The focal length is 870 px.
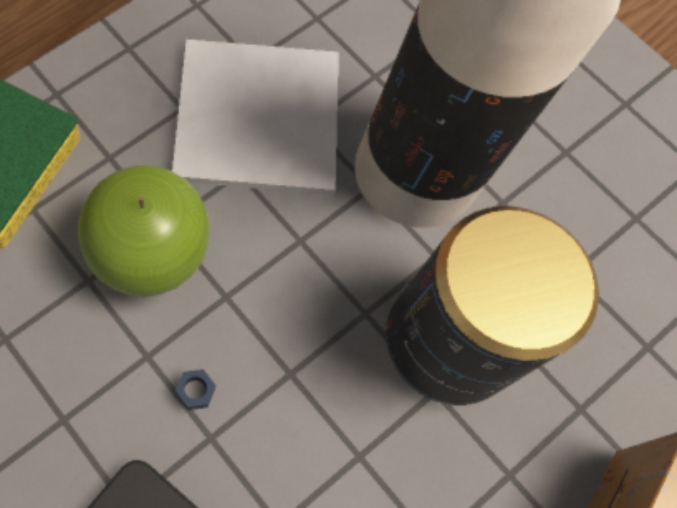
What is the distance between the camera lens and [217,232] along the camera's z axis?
51.1 cm

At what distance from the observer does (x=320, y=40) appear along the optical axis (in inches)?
22.50

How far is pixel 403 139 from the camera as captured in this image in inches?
18.08

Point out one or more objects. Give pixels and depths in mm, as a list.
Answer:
- can (492, 305): 403 mm
- nut (204, 381): 469 mm

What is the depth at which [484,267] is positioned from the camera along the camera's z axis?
0.409m

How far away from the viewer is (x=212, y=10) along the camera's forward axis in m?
0.566

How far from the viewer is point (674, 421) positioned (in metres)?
0.518

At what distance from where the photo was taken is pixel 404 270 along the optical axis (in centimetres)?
52.3

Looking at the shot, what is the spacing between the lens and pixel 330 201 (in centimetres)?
53.1

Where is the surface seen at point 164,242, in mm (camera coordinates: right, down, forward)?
(-89, -6, 438)

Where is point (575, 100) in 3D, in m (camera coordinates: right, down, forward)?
(0.149, -0.100, 0.586)
